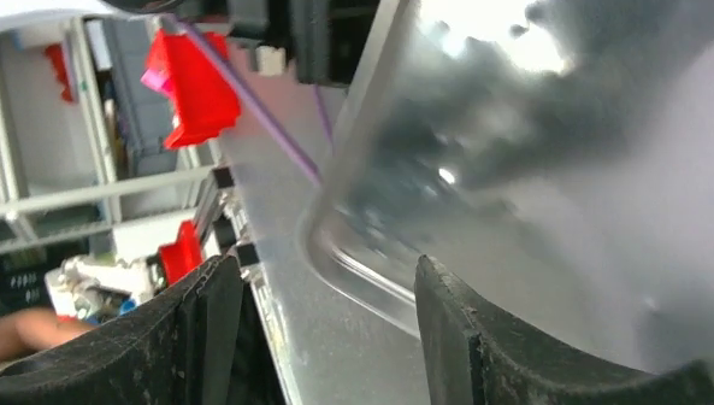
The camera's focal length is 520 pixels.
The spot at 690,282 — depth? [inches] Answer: 7.6 in
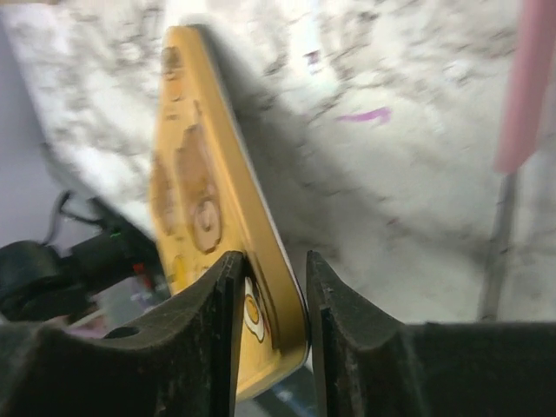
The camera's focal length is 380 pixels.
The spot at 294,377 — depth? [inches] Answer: 11.5 in
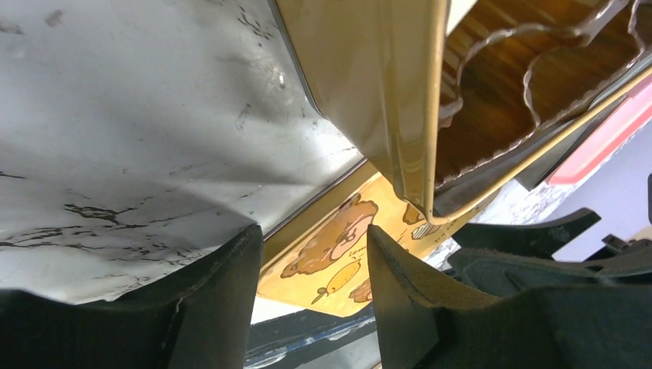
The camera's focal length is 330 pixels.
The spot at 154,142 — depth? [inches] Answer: 3.7 in
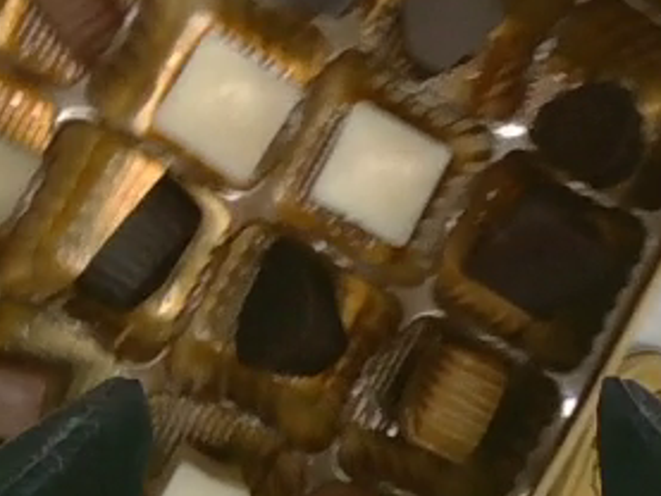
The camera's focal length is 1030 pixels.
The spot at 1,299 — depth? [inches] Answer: 9.7 in
